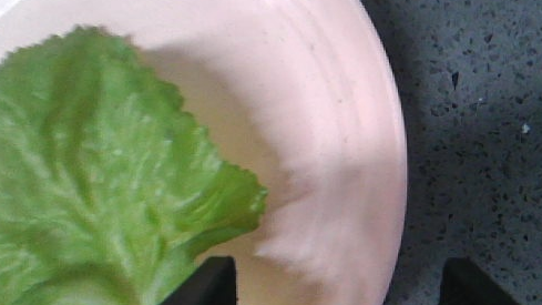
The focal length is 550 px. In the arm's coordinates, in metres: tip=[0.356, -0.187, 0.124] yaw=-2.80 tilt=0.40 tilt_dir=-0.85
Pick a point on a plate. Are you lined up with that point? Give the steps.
Plate: pixel (234, 6)
Where the gripper would land: (361, 263)
Gap right in the image ≈ -0.046 m
Gap up in the image ≈ 0.081 m
Image right, in the arm's axes = (cos(yaw), sin(yaw)) = (cos(-2.80), sin(-2.80)) = (-0.942, -0.335)
Image up, in the arm's axes = (-sin(yaw), cos(yaw)) = (0.335, -0.942)
Move = gap right · image right + gap up · image up = -0.046 · (-0.942, -0.335) + 0.081 · (0.335, -0.942) = (0.070, -0.061) m
Target = tip + move = (0.356, -0.187) + (0.070, -0.061) = (0.426, -0.248) m
Distance to move = √(0.070² + (-0.061)²) = 0.093 m
Lined up (within 0.02 m)? 0.093 ≥ 0.02, so no
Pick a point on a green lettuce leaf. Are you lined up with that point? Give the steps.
Green lettuce leaf: pixel (111, 189)
Where the gripper would land: (361, 263)
Gap right in the image ≈ -0.079 m
Gap up in the image ≈ 0.021 m
Image right, in the arm's axes = (cos(yaw), sin(yaw)) = (cos(-2.80), sin(-2.80)) = (-0.942, -0.335)
Image up, in the arm's axes = (-sin(yaw), cos(yaw)) = (0.335, -0.942)
Move = gap right · image right + gap up · image up = -0.079 · (-0.942, -0.335) + 0.021 · (0.335, -0.942) = (0.081, 0.007) m
Target = tip + move = (0.356, -0.187) + (0.081, 0.007) = (0.437, -0.180) m
Distance to move = √(0.081² + 0.007²) = 0.081 m
Lined up (within 0.02 m)? 0.081 ≥ 0.02, so no
